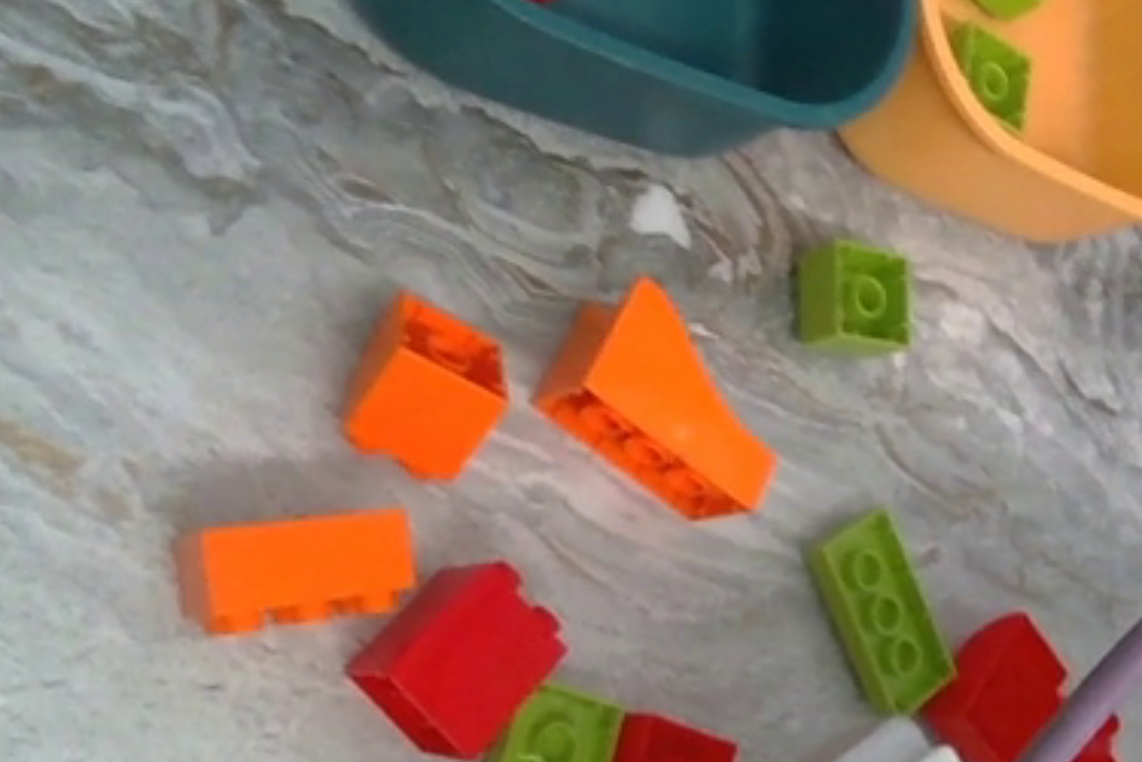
Input: Quick check: is the red lego at (455,662) narrow enough for fingers that open to 6 centimeters? Answer yes or no.
Output: Yes
Input: To bring the red lego at (455,662) to the green brick at (863,571), is the motion to the right or to the left in the image?
Output: right
Input: Does moving the red lego at (455,662) to where the orange container at (1134,135) is mean moving it farther from the camera or closer to the camera?
Output: farther
Input: I need the orange container at (1134,135) at the green brick at (863,571). Do I move it left or right in the picture?
Output: left
Input: Against the green brick at (863,571), is the orange container at (1134,135) down or up in the picture?
Output: up
Input: Which way, up or down in the image, would the orange container at (1134,135) have to slide to end up at the red lego at (455,662)?
Output: down
